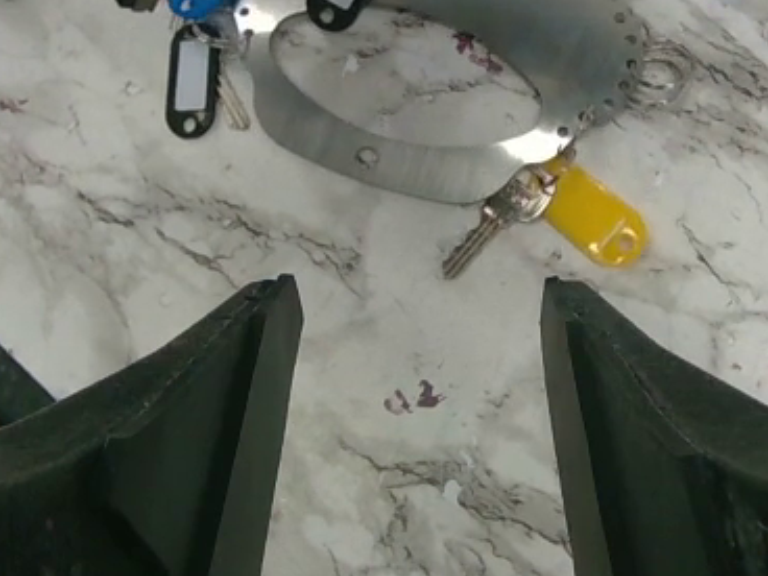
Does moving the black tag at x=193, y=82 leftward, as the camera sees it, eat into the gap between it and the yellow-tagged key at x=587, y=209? no
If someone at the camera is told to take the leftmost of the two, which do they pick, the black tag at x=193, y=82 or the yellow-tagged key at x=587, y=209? the black tag
